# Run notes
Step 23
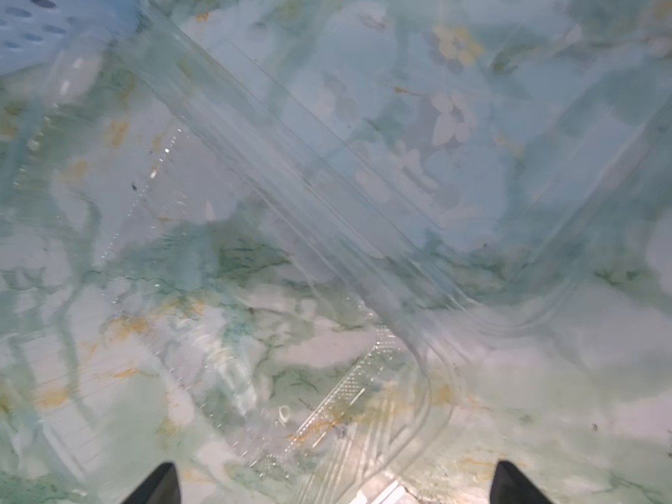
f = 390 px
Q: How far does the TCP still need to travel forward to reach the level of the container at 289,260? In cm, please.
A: About 9.4 cm, forward only.
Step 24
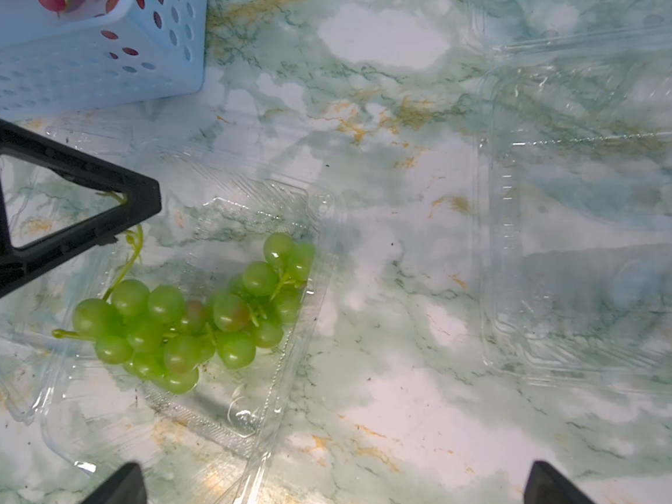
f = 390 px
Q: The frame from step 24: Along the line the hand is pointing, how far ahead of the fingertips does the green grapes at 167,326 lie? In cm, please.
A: 10.5 cm more.
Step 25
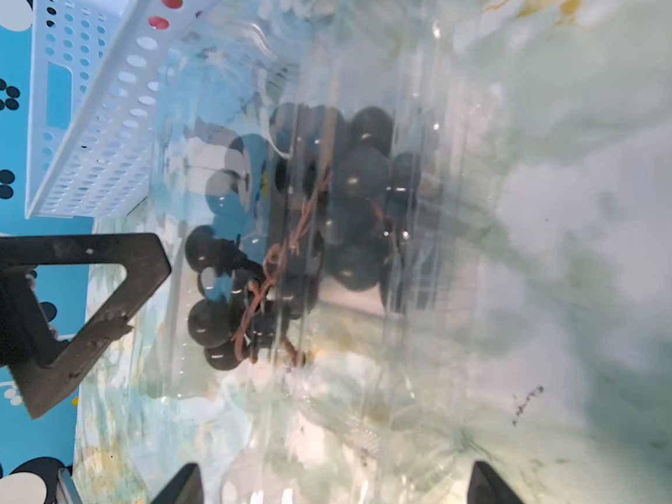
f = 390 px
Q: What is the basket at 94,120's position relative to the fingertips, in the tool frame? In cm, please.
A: About 13.9 cm left, 5.6 cm up and 17.8 cm forward.
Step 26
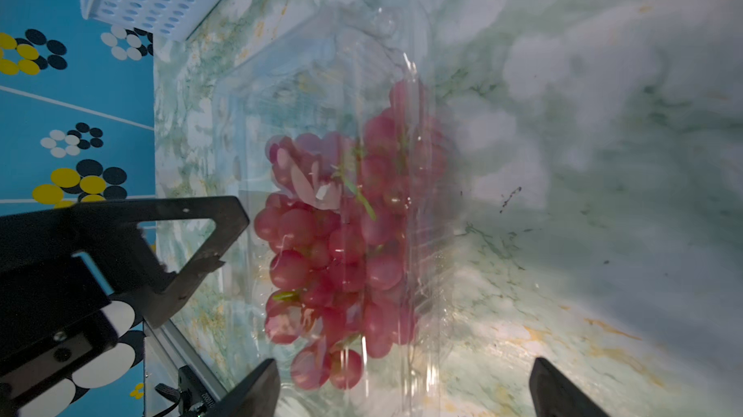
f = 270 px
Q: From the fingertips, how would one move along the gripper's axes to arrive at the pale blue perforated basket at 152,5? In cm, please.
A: Looks like 25.3 cm left, 14.6 cm up and 27.2 cm forward.
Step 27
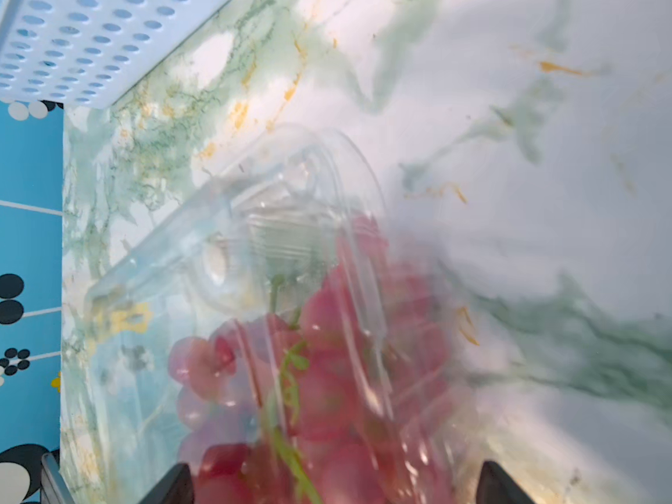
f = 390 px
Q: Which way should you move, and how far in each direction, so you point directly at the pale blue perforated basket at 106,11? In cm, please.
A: Roughly 11.0 cm left and 10.6 cm up.
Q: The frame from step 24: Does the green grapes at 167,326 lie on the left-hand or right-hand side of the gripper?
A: Left, I think.
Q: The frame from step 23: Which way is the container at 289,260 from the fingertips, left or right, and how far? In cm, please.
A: 1.7 cm left.
